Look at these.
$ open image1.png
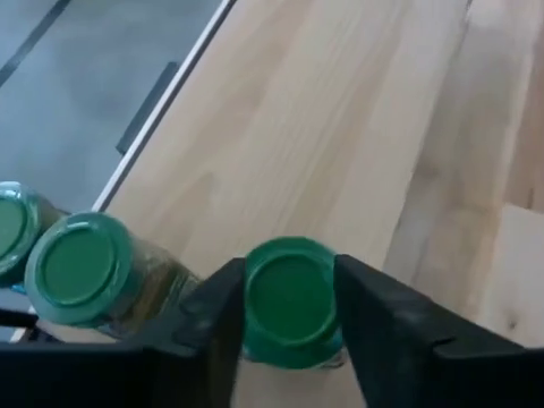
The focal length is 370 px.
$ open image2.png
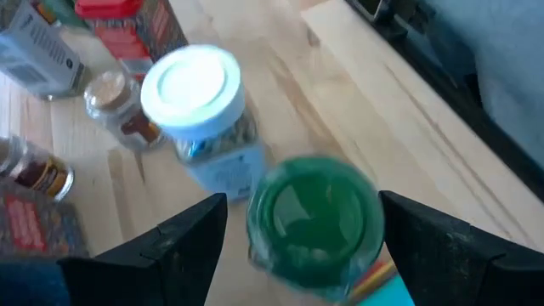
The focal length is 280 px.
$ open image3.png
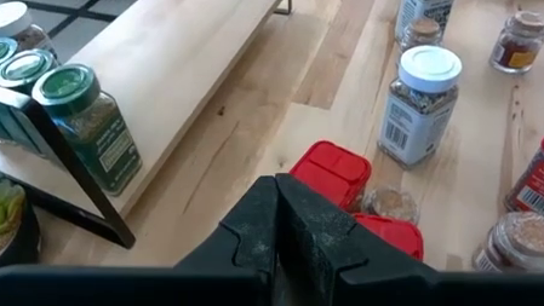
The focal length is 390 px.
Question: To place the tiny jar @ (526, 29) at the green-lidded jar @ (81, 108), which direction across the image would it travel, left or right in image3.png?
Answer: Left

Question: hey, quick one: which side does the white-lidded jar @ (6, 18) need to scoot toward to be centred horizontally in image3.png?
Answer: Right

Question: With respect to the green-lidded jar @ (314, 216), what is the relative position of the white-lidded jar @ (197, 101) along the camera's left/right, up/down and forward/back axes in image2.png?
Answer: 4.5 cm to the left; 4.3 cm up; 2.6 cm forward

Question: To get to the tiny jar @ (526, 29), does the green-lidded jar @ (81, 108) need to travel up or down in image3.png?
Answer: Up

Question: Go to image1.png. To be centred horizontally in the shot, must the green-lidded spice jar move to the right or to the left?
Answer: Right

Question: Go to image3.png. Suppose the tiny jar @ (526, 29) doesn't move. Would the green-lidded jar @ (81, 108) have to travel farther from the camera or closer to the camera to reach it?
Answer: Farther

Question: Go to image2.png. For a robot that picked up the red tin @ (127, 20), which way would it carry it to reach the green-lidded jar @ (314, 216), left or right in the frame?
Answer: Right

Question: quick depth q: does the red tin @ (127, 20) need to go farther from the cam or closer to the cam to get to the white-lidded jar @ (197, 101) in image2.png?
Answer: Closer

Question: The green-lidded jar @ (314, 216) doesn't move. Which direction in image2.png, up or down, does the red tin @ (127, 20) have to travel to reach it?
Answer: Down

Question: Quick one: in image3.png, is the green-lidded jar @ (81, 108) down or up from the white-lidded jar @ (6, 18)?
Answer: Down

